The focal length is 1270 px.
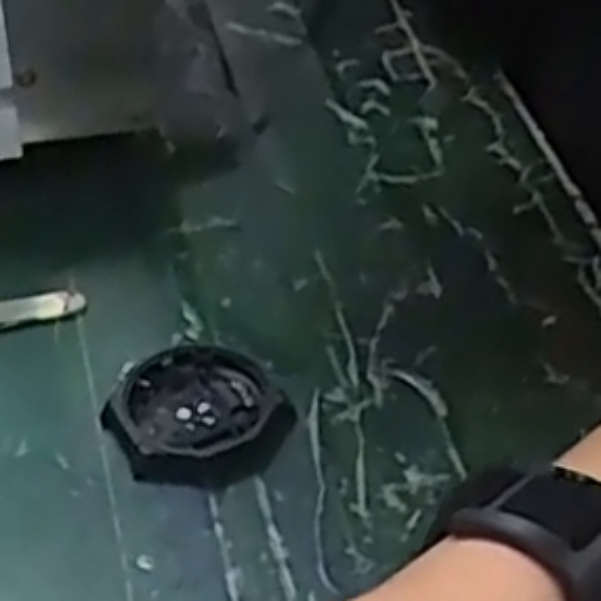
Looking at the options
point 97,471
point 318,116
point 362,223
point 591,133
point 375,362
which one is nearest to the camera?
point 97,471

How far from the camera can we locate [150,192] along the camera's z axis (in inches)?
19.22

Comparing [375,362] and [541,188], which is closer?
[375,362]

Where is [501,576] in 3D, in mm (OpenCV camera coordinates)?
(39, 54, 249)

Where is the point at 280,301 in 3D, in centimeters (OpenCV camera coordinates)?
(-0.7, 0.1, 44.4)

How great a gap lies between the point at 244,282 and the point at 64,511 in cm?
11.6

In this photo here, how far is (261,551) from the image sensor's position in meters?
0.364

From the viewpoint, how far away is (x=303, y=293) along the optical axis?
44.8 centimetres

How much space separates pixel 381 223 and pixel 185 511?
149 mm

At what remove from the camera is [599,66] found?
551 millimetres

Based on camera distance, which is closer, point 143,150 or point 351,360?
point 351,360

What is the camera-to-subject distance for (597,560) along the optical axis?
10.16 inches

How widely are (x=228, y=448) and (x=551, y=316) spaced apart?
12.6cm

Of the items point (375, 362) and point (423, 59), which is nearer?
point (375, 362)

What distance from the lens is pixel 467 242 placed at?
18.34 inches

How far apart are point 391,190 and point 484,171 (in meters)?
0.037

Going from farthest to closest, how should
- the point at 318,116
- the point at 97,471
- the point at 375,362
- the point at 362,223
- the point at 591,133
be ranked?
the point at 591,133, the point at 318,116, the point at 362,223, the point at 375,362, the point at 97,471

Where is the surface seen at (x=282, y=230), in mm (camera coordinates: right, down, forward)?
(-7, -25, 469)

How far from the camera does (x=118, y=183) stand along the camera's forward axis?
0.490m

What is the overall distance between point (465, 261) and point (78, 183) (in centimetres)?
14.9

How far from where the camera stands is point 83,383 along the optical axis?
0.408m

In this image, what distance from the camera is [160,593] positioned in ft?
1.160
